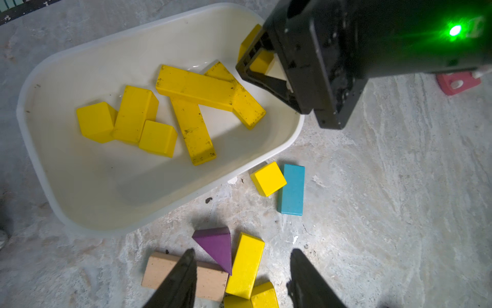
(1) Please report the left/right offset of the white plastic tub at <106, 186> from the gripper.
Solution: Left 15.5 centimeters.
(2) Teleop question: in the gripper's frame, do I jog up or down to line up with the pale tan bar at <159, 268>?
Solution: Down.
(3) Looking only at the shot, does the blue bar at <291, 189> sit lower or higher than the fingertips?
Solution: Higher.
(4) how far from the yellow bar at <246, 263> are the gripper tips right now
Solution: 12.5 centimeters.
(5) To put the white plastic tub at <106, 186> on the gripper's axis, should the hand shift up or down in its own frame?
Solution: Down.
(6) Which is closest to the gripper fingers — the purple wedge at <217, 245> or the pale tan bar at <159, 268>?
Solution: The purple wedge.
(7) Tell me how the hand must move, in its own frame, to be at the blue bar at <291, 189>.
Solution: Right 6.2 centimeters, down 4.6 centimeters, forward 11.8 centimeters.
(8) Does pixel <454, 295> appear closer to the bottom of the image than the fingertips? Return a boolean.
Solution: True.
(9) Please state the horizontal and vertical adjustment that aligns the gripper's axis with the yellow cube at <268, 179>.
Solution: Right 3.0 centimeters, down 2.6 centimeters.
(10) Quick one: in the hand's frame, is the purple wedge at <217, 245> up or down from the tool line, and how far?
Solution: Down 7.5 centimeters.
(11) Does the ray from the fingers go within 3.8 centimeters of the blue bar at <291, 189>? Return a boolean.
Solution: False
